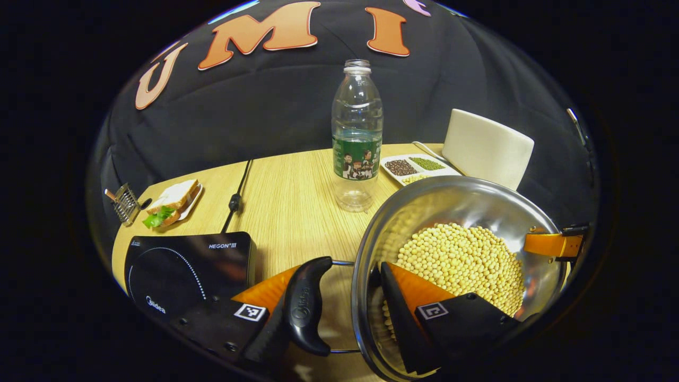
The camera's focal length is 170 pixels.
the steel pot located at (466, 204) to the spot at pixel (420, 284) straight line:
5.2 in
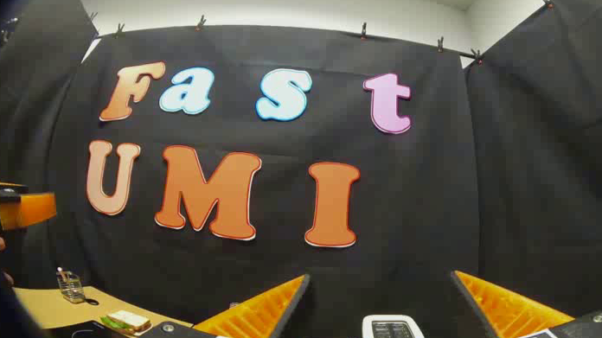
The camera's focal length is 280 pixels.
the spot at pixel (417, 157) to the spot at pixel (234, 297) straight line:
35.9 in
